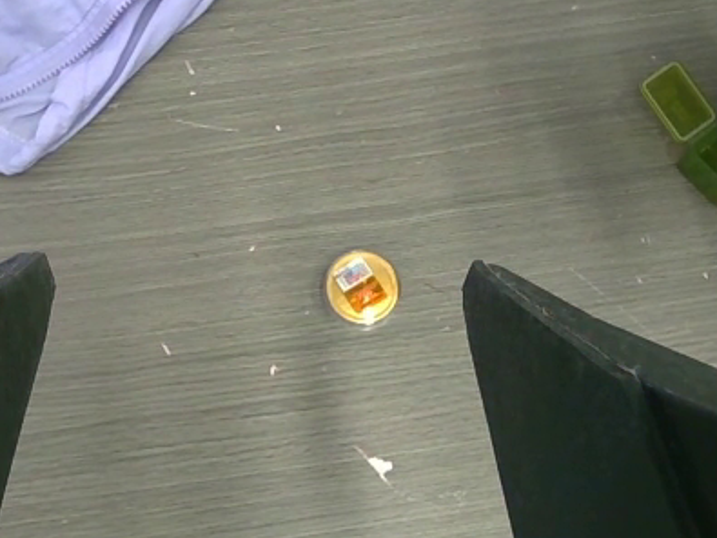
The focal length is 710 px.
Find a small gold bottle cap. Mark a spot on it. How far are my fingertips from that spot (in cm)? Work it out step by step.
Where the fingertips would meet: at (254, 270), depth ≈ 14.9 cm
Small gold bottle cap: at (360, 278), depth ≈ 36.0 cm
Ahead = object depth − fingertip depth = 36.0 − 14.9 = 21.1 cm
Right of the fingertips ≈ 5.0 cm
Down from the fingertips ≈ 2.8 cm
Distance = √(ahead² + right² + down²) = √(21.1² + 5.0² + 2.8²) = 21.9 cm
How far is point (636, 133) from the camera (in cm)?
39.7
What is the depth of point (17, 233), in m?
0.39
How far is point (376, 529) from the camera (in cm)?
33.4
